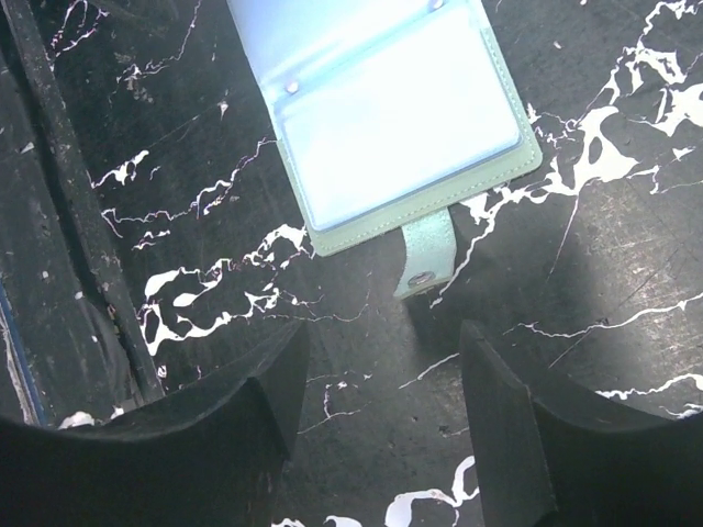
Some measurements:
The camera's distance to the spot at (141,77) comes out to 10.2 inches.
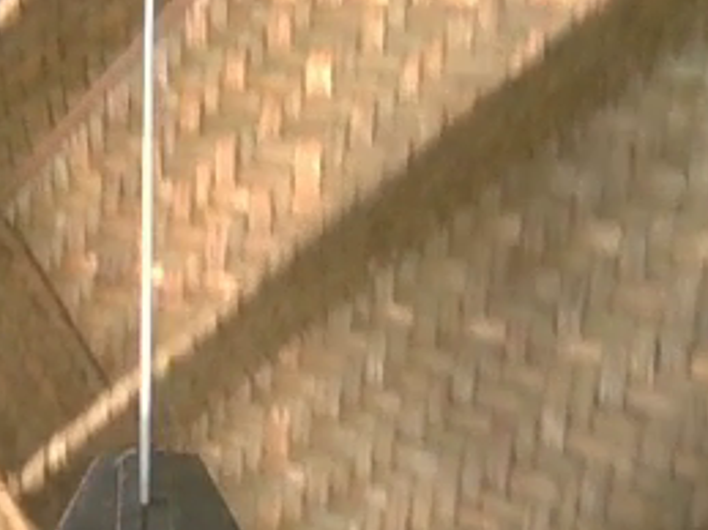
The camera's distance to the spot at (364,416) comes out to 11.0 inches.
